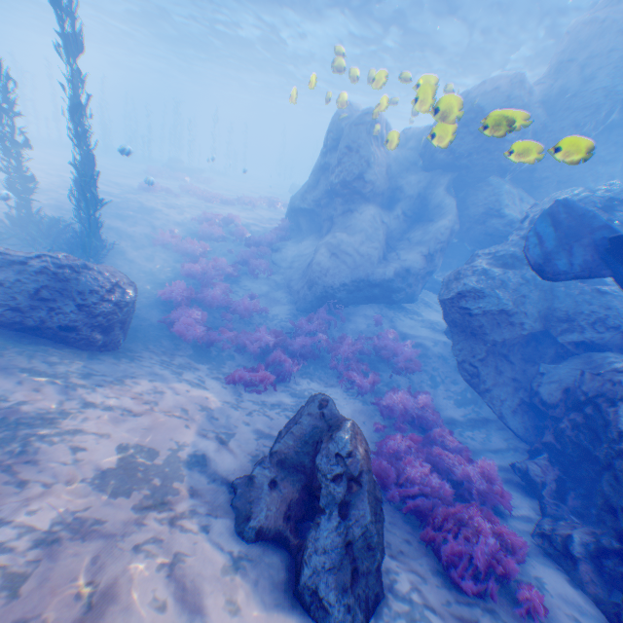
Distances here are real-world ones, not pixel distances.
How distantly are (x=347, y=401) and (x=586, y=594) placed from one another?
18.5ft

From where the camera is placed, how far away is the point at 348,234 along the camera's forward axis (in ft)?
43.2

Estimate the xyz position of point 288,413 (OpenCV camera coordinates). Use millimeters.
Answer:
(-576, 2561, 7844)

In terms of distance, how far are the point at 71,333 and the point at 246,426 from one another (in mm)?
4592

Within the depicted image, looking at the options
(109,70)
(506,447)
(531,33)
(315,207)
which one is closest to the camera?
(506,447)

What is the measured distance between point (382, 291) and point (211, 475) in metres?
9.93

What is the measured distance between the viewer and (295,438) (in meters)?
4.99

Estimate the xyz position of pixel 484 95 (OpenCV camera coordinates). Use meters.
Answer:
(6.72, -8.38, 12.11)

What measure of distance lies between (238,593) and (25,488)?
8.82 ft

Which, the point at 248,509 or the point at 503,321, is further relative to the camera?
the point at 503,321

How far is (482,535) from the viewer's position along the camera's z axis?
491 centimetres

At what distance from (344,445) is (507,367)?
7.01m

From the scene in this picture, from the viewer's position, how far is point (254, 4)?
21.0m

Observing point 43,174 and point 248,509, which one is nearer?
point 248,509

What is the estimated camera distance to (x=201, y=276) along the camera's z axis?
1312cm

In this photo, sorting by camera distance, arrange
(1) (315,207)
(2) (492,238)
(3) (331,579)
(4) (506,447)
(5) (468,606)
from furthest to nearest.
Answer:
(1) (315,207) → (2) (492,238) → (4) (506,447) → (5) (468,606) → (3) (331,579)

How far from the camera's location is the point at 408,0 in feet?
55.3

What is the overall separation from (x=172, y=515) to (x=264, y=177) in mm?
60189

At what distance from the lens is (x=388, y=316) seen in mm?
12891

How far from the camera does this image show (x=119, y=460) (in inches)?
177

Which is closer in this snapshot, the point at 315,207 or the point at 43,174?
the point at 315,207

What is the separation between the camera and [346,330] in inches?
483

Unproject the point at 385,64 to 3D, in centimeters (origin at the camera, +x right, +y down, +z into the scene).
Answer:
(645, -2138, 2698)
